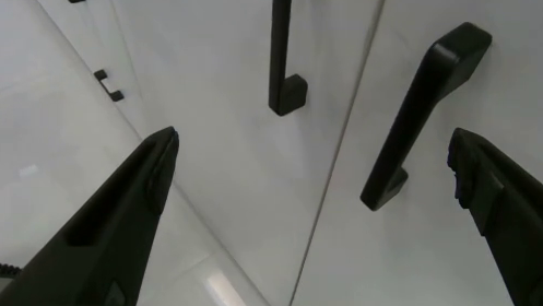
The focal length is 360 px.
What is the distance between the camera and the door handles @ (413,115)?
I'd say 0.125m.

camera-to-point at (225,159) minus camera-to-point at (467,144)?
Looks like 0.270m.

Tell me the distance from the camera to the point at (137,35).
The depth is 0.435m.

Say which is more distant from the camera: the point at (358,119) or the point at (44,46).
It's the point at (44,46).

distance camera the point at (83,293)
About 0.068m.

I want to know how far the point at (13,24) is from the camera.
About 1.182m from the camera.

Compute the norm of the vector from the point at (83,293) to the point at (225,159).
0.313m or so.

